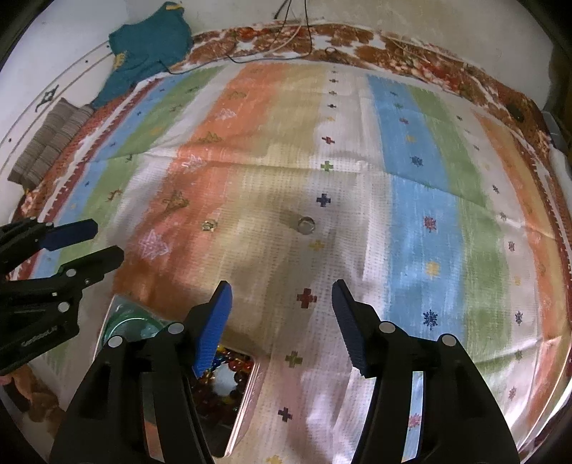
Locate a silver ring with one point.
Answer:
(306, 224)

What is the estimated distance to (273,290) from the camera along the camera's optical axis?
0.694 feet

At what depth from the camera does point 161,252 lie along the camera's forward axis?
9.16 inches

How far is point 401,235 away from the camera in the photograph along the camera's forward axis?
22.7 cm

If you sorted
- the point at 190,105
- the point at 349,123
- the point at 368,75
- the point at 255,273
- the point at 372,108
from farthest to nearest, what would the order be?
the point at 368,75 > the point at 190,105 > the point at 372,108 > the point at 349,123 > the point at 255,273

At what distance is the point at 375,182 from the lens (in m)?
0.257

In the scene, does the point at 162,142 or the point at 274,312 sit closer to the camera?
the point at 274,312

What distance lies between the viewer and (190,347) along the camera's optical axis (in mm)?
67

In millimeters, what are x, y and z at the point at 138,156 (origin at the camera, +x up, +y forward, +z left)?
(139, 313, 263)

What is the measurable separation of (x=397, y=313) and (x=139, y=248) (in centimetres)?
30.5

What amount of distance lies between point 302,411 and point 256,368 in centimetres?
7.7

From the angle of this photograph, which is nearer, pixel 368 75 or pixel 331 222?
pixel 331 222

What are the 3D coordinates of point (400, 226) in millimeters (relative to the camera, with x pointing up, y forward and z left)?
(8, 232, -135)

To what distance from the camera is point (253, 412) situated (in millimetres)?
149

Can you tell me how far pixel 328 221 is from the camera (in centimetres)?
24.1

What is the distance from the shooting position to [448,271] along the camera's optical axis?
0.206 meters

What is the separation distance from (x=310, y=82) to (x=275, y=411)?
1.805ft

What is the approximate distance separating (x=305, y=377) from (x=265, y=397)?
0.042 metres
